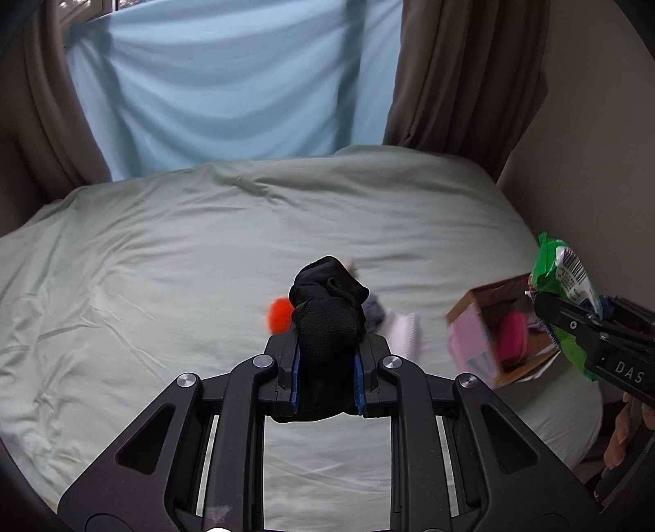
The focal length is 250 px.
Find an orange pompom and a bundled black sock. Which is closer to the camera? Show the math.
Orange pompom: pixel (279, 315), depth ≈ 37.0 cm
Bundled black sock: pixel (328, 323), depth ≈ 9.5 cm
Compare the depths: 9.5 < 37.0
Closer to the camera: bundled black sock
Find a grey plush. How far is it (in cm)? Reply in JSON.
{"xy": [375, 313], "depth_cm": 37.5}
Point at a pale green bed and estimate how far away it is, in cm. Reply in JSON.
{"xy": [164, 287], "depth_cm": 43.3}
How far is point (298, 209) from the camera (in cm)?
59.1
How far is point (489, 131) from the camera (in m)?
0.762
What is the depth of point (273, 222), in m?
0.560
